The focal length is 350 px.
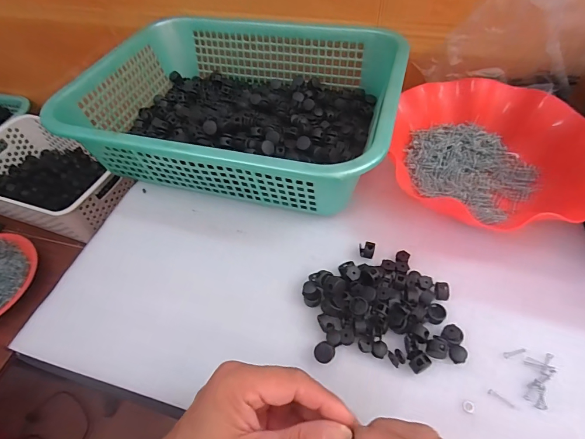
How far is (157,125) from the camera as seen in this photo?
0.451 m

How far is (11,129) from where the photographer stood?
0.752m

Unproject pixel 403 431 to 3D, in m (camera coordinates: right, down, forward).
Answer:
(0.065, 0.124, 0.206)

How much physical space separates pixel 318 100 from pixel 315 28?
10.0 centimetres

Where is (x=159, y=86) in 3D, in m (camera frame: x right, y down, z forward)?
(-0.210, -0.211, 0.560)

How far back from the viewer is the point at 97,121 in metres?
0.463

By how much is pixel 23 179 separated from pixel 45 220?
123 mm

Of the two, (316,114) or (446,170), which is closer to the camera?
(446,170)

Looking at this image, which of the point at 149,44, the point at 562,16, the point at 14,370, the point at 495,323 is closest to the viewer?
the point at 495,323

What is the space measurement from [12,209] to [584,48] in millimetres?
902

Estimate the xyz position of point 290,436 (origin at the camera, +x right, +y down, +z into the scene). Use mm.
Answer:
(-1, 129, 210)

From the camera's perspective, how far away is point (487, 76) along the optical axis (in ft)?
1.490

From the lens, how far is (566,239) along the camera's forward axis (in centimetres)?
36.8

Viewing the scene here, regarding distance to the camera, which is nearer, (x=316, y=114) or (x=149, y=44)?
(x=316, y=114)

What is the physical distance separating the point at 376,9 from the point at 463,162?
0.772 feet

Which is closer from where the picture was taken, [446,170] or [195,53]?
[446,170]

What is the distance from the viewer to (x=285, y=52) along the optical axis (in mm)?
531

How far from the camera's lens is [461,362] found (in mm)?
298

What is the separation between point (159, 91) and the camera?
0.556m

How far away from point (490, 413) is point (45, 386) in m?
1.101

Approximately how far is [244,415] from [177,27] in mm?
548

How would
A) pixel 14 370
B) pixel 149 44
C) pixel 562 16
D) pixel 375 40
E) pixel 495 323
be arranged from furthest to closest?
pixel 14 370
pixel 149 44
pixel 375 40
pixel 562 16
pixel 495 323

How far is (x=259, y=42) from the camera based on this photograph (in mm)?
535
